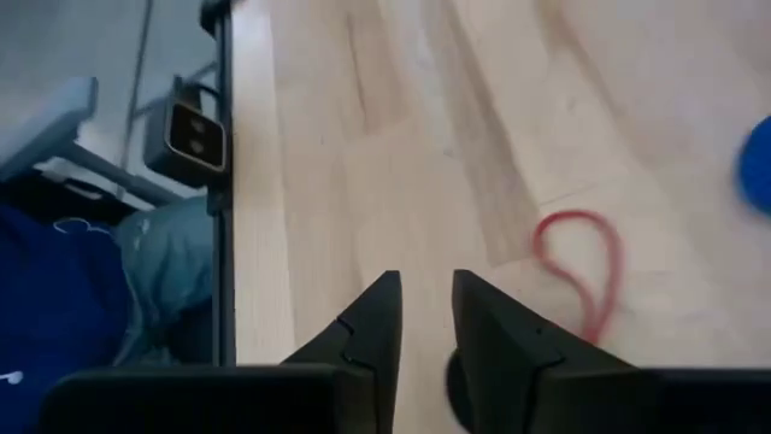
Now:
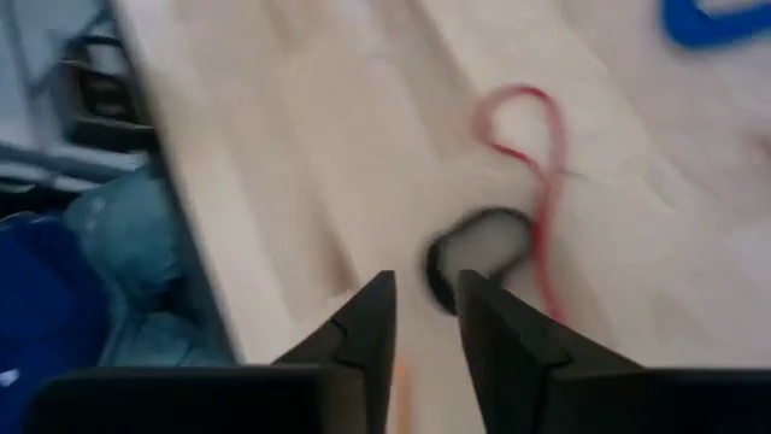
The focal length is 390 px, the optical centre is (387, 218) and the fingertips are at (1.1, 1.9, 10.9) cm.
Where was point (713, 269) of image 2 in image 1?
out of view
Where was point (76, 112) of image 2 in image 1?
[164, 143]
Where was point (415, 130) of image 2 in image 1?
[469, 230]
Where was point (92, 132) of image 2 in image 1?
[171, 161]
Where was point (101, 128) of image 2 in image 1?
[181, 160]
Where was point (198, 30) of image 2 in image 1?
[293, 97]
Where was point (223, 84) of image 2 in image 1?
[299, 147]
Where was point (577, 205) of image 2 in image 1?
[620, 336]
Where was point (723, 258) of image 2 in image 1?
out of view
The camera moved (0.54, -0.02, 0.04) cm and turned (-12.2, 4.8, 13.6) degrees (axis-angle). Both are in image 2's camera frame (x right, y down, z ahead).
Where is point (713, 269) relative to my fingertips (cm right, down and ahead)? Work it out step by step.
Same point in image 1: out of view, so can't triangulate
Depth by eye: about 13.8 cm
Right of the camera: about 11.7 cm
Down from the camera: about 1.8 cm
From the fingertips = (right, down, depth) - fingertips = (11.7, 1.8, 13.8) - (1.1, 1.9, 10.9) = (10.6, -0.1, 2.9) cm
Would closing now pinch that exact spot? no
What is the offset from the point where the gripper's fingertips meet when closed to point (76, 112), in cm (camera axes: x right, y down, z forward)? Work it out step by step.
Same point in image 1: (164, 143)
Lens distortion: small
Corrected for the turn = (164, 143) rotated by (12.2, -4.8, -13.6) degrees = (82, 112)
Parallax in x = 82 - 76 = 6 px, too small to triangulate
Depth by eye: about 21.8 cm
Right of the camera: about -17.6 cm
Down from the camera: about -6.0 cm
From the fingertips = (right, down, depth) - fingertips = (-17.6, -6.0, 21.8) - (1.1, 1.9, 10.9) = (-18.7, -7.9, 10.9) cm
Would closing now pinch that exact spot? no
